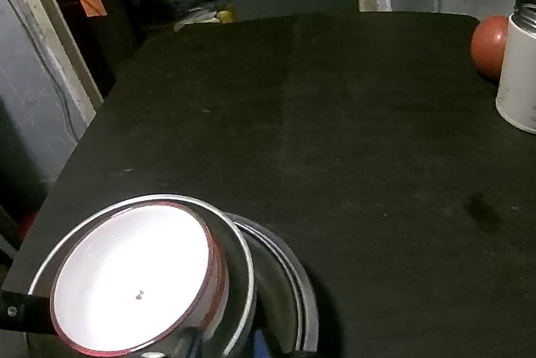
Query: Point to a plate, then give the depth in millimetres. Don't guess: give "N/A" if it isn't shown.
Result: (x=296, y=298), 194 mm
